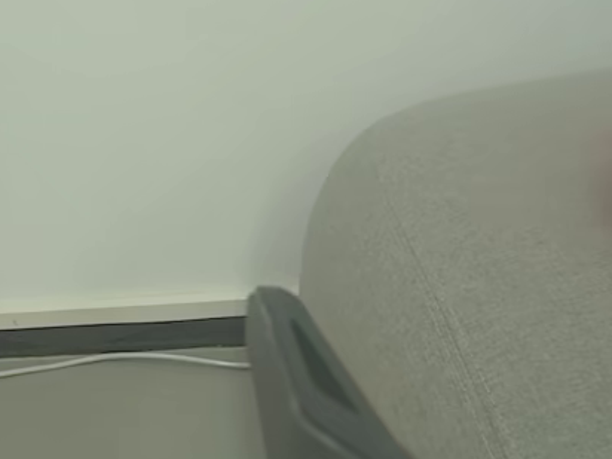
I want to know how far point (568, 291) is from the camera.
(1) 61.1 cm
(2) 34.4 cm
2
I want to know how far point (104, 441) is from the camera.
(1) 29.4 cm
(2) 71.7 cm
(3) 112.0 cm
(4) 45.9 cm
2
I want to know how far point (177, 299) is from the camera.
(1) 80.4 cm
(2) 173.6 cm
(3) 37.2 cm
1
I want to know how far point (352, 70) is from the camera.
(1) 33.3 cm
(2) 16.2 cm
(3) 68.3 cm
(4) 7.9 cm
3
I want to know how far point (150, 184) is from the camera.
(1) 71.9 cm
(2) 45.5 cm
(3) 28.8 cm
1
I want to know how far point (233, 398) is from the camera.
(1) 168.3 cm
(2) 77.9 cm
2
